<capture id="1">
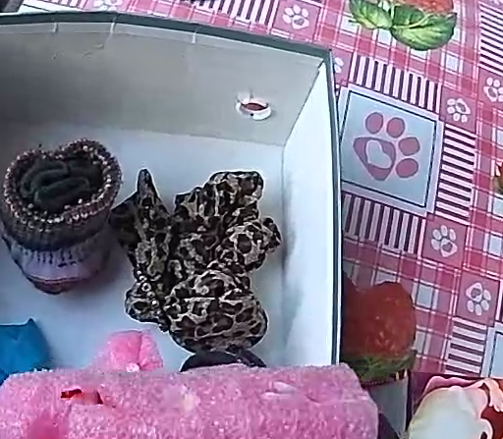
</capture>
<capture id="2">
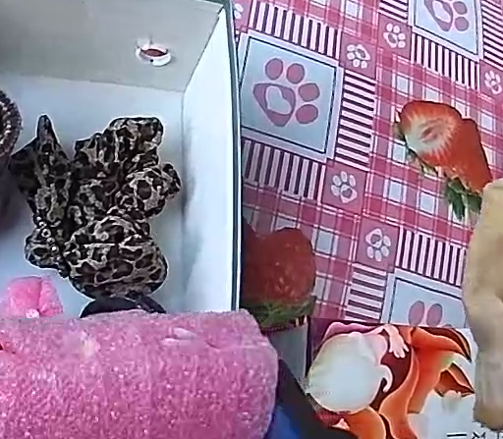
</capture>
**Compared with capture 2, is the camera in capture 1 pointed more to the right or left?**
left

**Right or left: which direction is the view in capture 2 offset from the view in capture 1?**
right

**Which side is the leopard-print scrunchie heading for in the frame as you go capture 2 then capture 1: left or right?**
right

